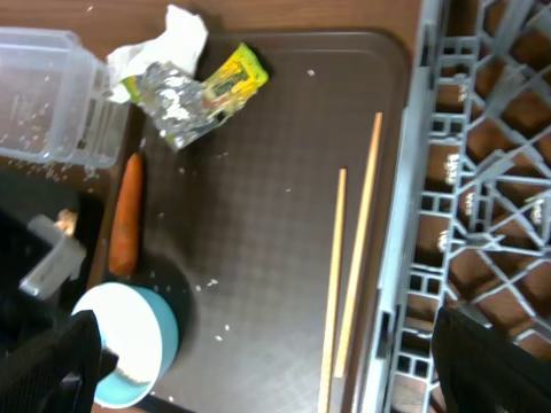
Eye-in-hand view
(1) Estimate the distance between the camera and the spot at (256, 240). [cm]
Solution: 37.3
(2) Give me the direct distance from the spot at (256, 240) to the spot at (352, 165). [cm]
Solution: 11.9
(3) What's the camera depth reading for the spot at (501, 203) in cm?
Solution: 29.4
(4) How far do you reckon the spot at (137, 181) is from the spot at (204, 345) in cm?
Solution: 19.3
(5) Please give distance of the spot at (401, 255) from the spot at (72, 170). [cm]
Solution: 41.6
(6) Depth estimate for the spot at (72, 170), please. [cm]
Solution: 46.8
